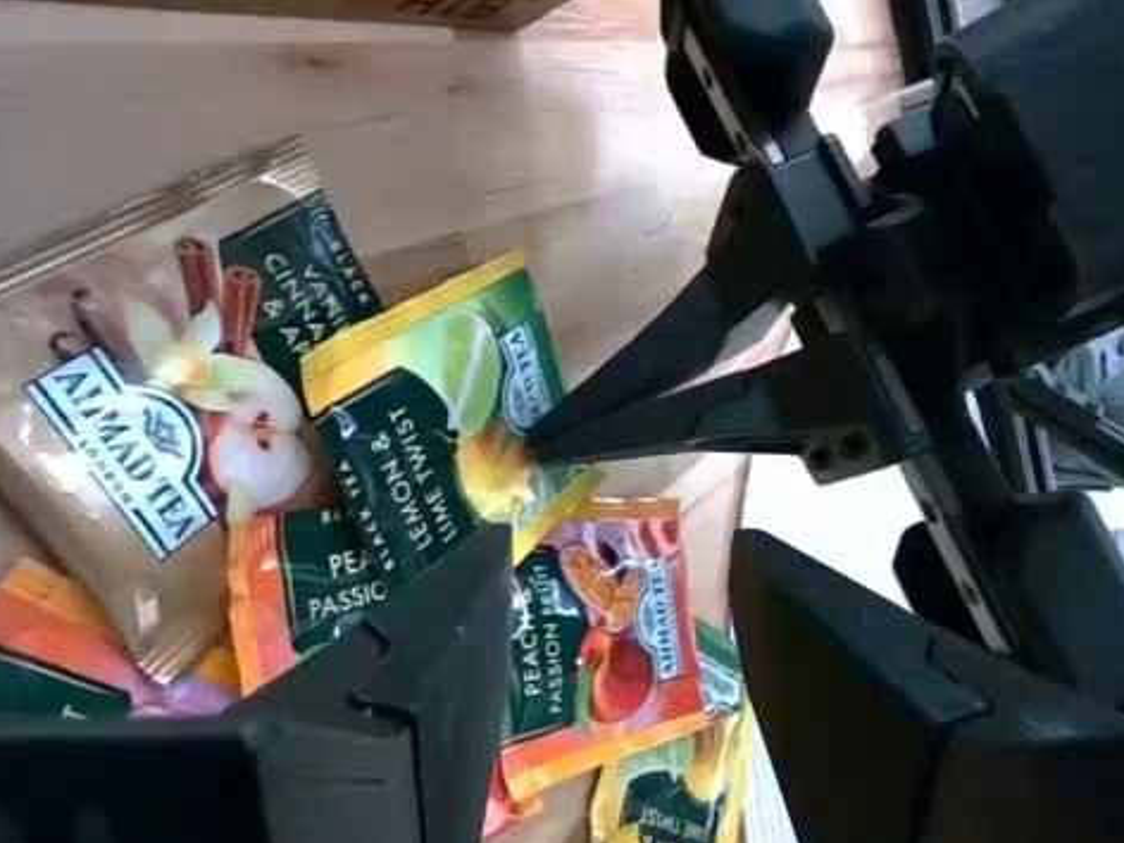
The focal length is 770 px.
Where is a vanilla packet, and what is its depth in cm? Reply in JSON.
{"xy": [134, 427], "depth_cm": 12.3}
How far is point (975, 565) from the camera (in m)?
0.17
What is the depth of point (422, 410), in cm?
16.5
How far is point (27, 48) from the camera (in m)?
0.12
